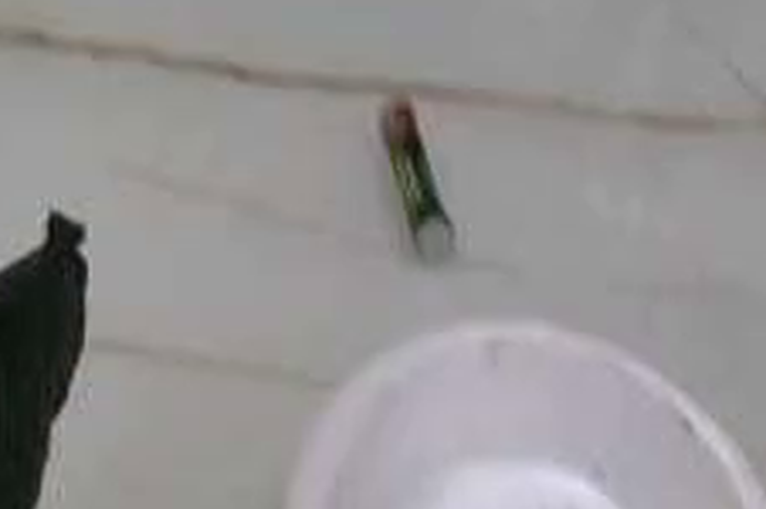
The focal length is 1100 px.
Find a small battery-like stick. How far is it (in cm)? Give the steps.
Pixel: (432, 232)
Endpoints: (388, 104), (441, 258)
Span in pixels = √((441 - 388)² + (258 - 104)²) = 163 px
True span ≈ 4.0 cm
Depth = focal length × true span / span in pixels = 1100 × 4.0 / 163 = 27.0 cm
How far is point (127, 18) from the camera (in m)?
0.33
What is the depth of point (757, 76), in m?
0.33
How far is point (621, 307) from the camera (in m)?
0.26
